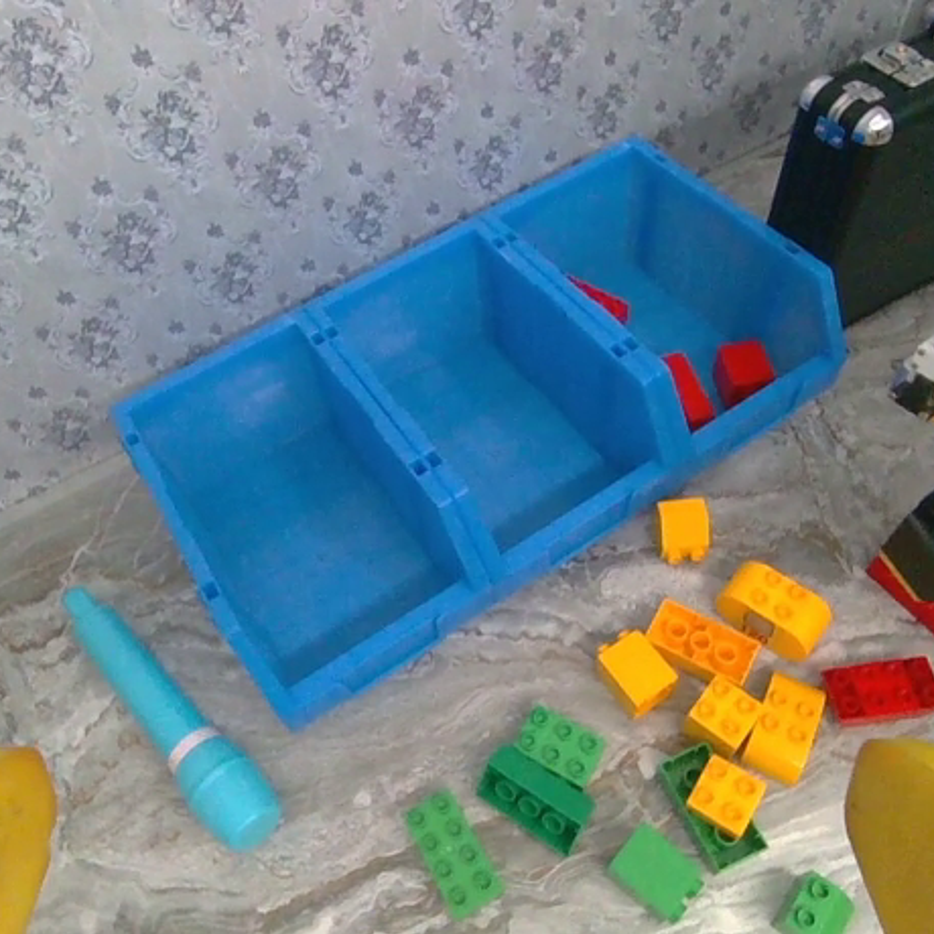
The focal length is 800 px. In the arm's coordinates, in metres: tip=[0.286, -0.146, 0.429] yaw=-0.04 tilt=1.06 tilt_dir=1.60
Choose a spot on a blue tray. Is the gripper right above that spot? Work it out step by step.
Blue tray: pixel (415, 472)
Going straight down, the gripper lands: below the image
Error right in the image ≈ -0.053 m
Error up in the image ≈ 0.263 m
Image right, in the arm's axes = (cos(yaw), sin(yaw)) = (cos(-0.04), sin(-0.04)) = (0.999, -0.040)
Image up, in the arm's axes = (-sin(yaw), cos(yaw)) = (0.040, 0.999)
Move = error right × image right + error up × image up = -0.053 × (0.999, -0.040) + 0.263 × (0.040, 0.999) = (-0.042, 0.265) m
Goal = tip + move = (0.286, -0.146) + (-0.042, 0.265) = (0.244, 0.119) m
Length of the move = √((-0.042)² + 0.265²) = 0.268 m
Lined up (within 0.02 m)? 0.268 ≥ 0.02, so no
